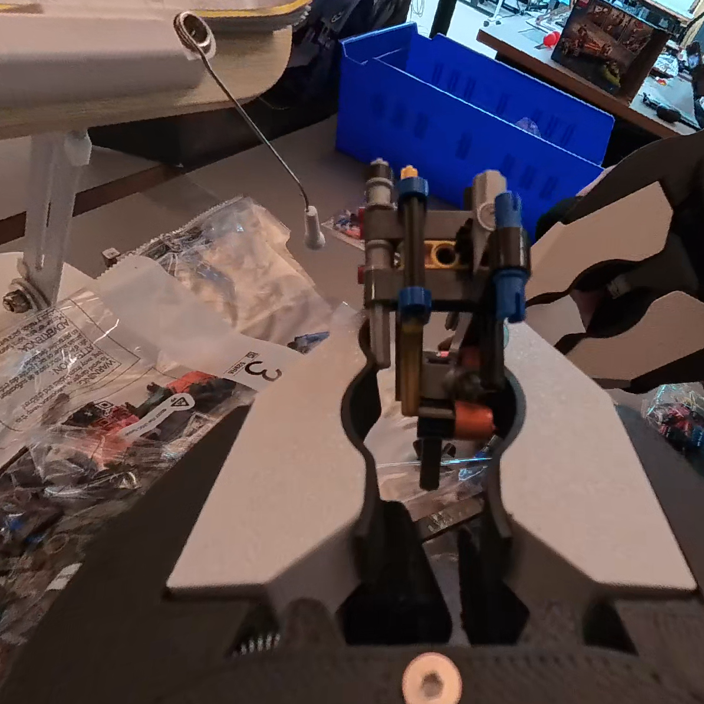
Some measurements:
depth diff the point at 502,0 - the point at 161,53	4.602 meters
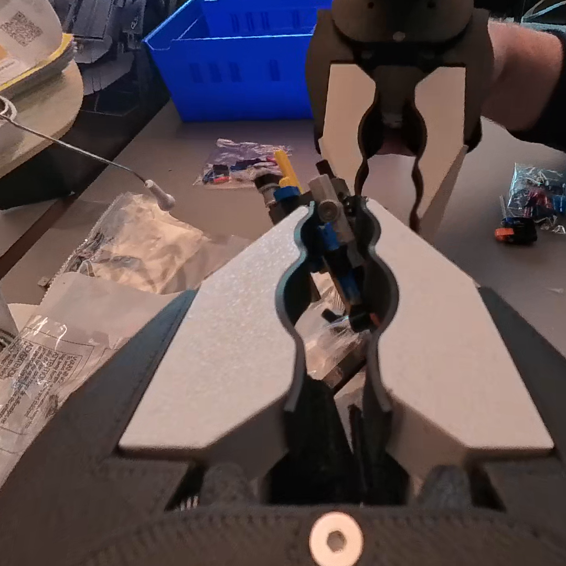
depth diff the point at 333,472 - the point at 436,271	0.132 meters
